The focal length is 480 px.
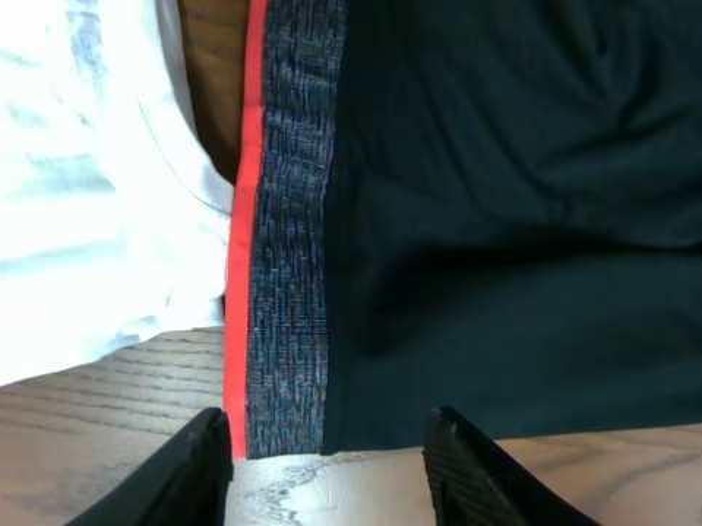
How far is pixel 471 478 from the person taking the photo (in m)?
0.07

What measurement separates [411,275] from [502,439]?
0.389 feet

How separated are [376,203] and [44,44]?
0.522ft

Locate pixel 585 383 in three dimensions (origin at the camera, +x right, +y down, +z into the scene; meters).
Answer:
(0.142, 0.073, 0.293)

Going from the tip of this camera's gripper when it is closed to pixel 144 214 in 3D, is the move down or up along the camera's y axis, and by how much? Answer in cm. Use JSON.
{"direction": "up", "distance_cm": 5.4}

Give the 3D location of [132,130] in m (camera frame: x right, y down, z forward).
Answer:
(-0.088, -0.053, 0.187)

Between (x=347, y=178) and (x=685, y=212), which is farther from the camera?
(x=685, y=212)

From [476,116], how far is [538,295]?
10.8 cm

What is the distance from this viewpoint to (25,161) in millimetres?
162

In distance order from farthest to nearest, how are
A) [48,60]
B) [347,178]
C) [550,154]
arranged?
[550,154], [347,178], [48,60]

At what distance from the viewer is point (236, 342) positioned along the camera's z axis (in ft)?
0.74

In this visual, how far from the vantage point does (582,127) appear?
272mm

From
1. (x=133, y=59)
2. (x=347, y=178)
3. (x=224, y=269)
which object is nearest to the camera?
(x=133, y=59)

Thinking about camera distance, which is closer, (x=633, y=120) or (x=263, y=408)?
(x=263, y=408)

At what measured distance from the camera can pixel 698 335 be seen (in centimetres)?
30.6

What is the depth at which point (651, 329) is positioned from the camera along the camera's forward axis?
0.983 ft

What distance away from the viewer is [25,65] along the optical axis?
160mm

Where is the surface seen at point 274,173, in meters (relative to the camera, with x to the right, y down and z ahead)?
(-0.037, -0.043, 0.227)

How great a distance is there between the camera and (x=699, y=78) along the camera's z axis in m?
0.28

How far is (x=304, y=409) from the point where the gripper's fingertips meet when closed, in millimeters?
157

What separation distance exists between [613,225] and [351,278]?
16.1 cm

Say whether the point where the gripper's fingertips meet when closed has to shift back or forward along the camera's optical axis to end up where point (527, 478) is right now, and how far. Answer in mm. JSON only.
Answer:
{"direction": "back", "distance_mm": 29}

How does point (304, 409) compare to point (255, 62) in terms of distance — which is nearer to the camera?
point (255, 62)

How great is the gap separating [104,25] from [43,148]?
0.06 metres

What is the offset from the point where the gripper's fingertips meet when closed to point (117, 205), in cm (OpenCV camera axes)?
(-8.7, -5.7, 8.9)

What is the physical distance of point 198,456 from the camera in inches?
2.83

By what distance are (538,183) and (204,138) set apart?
7.25 inches
